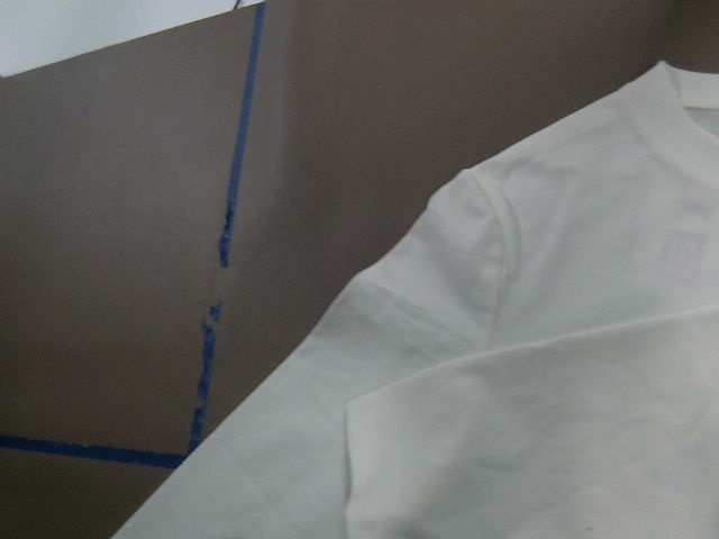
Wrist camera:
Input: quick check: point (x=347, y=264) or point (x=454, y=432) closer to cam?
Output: point (x=454, y=432)
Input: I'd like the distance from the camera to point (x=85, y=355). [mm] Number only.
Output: 428
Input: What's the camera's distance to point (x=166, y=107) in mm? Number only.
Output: 483
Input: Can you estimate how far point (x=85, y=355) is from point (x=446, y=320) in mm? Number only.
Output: 302
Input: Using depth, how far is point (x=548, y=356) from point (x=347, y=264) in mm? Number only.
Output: 143
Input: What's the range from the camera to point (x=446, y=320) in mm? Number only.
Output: 321
